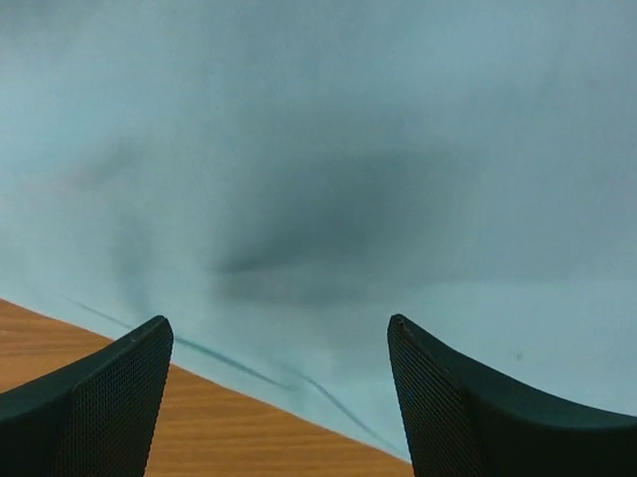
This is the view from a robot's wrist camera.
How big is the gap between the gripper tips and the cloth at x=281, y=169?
5.3 centimeters.

